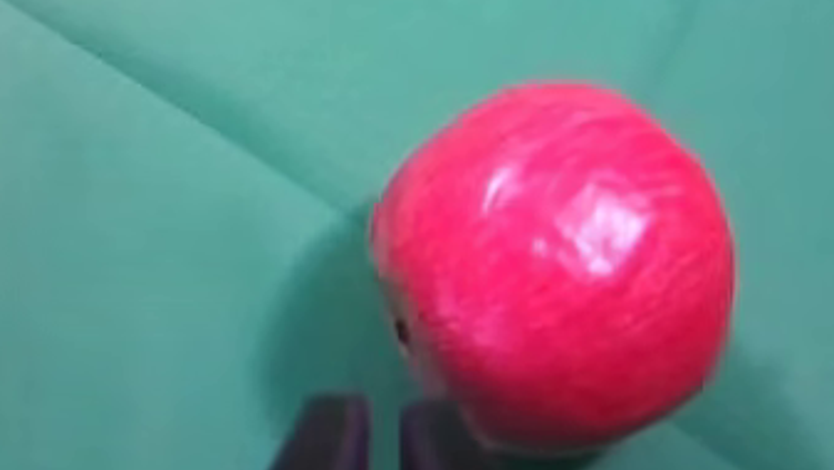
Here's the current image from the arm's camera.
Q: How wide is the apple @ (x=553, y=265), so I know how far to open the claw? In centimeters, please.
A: roughly 6.8 cm
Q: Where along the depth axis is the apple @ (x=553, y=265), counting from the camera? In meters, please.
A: Depth: 0.225 m.
